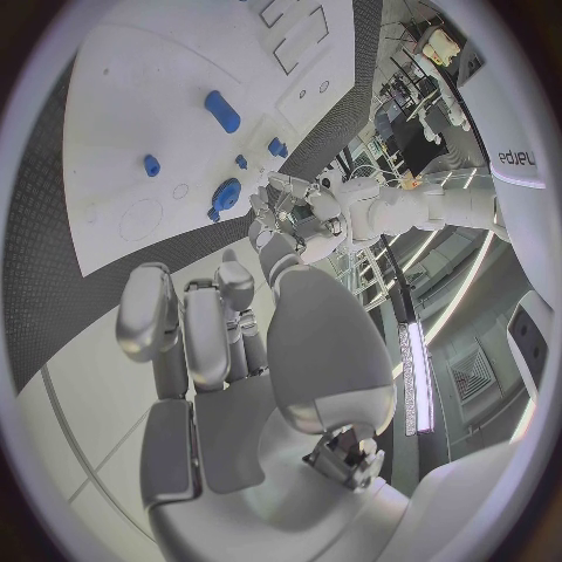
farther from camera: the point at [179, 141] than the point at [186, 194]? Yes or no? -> No
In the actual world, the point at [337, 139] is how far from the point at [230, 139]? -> Approximately 44.6 centimeters
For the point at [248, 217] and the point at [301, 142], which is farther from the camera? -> The point at [248, 217]
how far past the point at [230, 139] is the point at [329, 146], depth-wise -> Approximately 27.0 centimeters
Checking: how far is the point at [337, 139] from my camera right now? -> Approximately 43.6 centimeters
